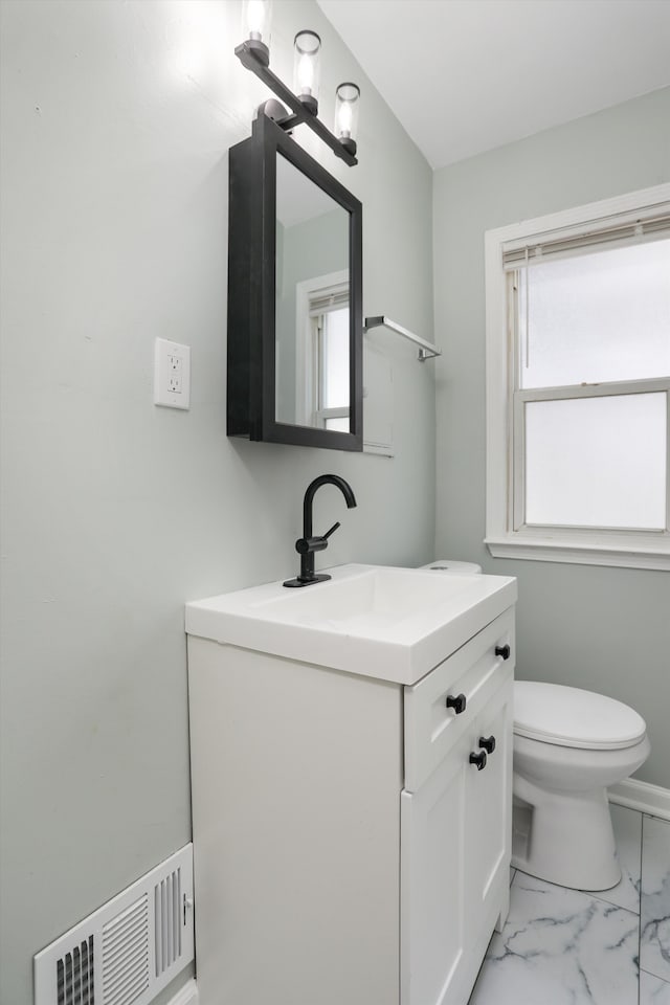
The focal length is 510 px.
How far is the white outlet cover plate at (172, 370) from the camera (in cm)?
98.0
